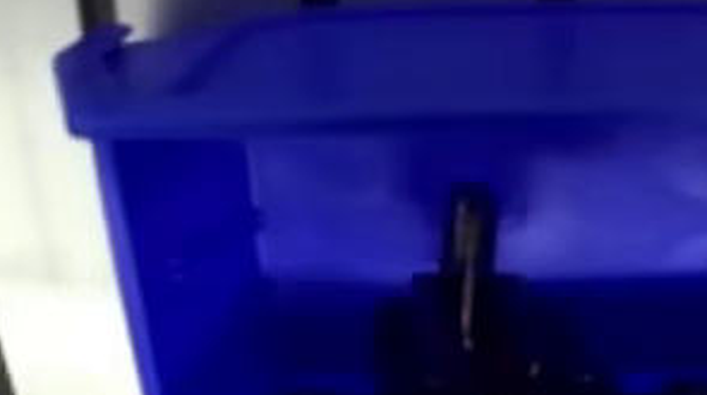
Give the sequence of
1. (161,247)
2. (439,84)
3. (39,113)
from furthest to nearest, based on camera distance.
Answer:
1. (39,113)
2. (161,247)
3. (439,84)

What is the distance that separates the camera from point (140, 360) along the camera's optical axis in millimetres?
191

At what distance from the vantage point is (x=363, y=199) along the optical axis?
0.207 meters

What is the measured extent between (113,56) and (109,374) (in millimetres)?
109

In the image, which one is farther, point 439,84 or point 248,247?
point 248,247

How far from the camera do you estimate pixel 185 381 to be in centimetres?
19.8

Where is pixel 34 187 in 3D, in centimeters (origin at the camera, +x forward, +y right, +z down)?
(21.6, -7.8, -0.3)

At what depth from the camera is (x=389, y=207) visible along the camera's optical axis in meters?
0.207

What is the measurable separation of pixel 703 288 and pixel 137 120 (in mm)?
142

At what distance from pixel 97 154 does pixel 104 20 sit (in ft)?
0.152

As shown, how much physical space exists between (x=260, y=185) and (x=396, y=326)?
5.9 cm

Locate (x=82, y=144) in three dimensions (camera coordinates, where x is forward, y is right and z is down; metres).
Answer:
(0.210, -0.064, -0.013)

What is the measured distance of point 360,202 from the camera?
8.16 inches

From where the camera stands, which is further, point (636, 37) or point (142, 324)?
point (142, 324)

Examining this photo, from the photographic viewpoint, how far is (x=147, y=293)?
185mm

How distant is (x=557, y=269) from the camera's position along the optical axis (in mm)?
209

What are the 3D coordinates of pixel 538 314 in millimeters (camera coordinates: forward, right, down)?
(160, 33, 21)

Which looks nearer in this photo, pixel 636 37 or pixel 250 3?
pixel 636 37

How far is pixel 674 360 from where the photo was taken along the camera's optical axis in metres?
0.212

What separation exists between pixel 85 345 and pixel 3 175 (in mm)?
50

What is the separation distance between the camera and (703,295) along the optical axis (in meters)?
0.208

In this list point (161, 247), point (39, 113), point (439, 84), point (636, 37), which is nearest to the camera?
point (439, 84)
